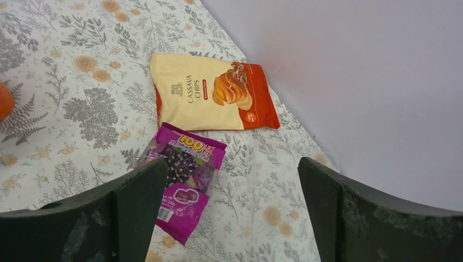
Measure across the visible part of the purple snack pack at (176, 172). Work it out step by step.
True size ≈ 16.1 cm
Opposite edges: (157, 224), (191, 133)
Size in the image = √((191 - 157)² + (224 - 133)²) = 97 px
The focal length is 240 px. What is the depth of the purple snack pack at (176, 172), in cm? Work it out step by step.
Distance from the camera = focal length × true size / size in the image = 240 × 16.1 / 97 = 39.8 cm
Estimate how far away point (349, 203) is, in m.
0.085
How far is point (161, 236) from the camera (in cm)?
40.3
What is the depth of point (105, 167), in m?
0.415
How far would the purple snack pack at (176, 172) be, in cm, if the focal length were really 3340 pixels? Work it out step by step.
Distance from the camera = focal length × true size / size in the image = 3340 × 16.1 / 97 = 554.4 cm
